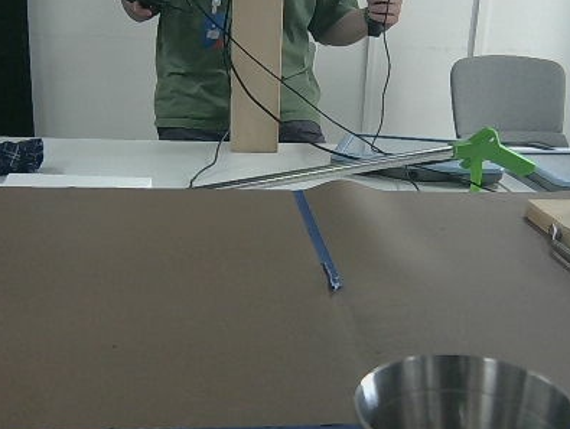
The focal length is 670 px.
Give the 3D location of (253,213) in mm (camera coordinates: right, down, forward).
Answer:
(-30, -1, 628)

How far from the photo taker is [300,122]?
156.5 cm

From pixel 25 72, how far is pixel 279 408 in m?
2.24

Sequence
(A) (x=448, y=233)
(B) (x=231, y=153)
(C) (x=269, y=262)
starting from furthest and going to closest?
(B) (x=231, y=153)
(A) (x=448, y=233)
(C) (x=269, y=262)

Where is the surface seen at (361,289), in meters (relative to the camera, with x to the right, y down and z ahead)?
(0.054, 0.053, 0.480)

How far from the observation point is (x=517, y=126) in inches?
87.18

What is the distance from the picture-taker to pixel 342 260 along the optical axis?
0.53 m

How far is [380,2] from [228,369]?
1.22 meters

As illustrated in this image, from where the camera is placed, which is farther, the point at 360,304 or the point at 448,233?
the point at 448,233

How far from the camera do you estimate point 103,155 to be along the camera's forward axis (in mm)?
1222

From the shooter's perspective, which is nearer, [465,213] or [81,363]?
[81,363]

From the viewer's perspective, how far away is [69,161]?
1176mm

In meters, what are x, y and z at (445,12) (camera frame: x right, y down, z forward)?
(0.615, -0.777, 2.546)

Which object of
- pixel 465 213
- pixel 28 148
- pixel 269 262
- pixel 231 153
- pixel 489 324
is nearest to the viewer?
pixel 489 324

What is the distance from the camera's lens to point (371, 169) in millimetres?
963

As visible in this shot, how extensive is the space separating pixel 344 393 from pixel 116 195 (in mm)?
383

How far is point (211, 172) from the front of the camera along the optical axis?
114.0 cm

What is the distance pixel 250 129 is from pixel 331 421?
981mm

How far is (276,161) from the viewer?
124.1cm

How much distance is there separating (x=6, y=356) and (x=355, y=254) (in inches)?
10.68

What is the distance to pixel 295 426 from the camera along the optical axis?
32.9 cm

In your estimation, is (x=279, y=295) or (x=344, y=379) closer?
(x=344, y=379)

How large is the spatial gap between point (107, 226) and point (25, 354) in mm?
213
